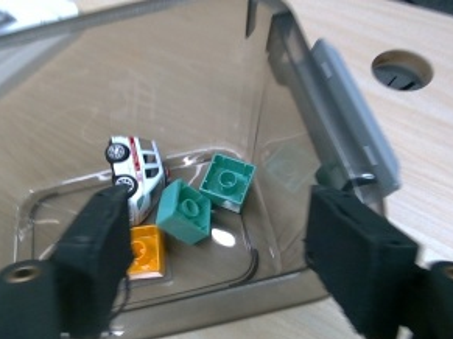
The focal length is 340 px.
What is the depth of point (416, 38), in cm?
31.5
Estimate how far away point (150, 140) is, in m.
0.257
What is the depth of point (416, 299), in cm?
7.0
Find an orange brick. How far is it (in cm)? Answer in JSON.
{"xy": [145, 251], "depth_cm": 22.9}
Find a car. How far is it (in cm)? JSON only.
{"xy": [134, 167], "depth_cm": 23.7}
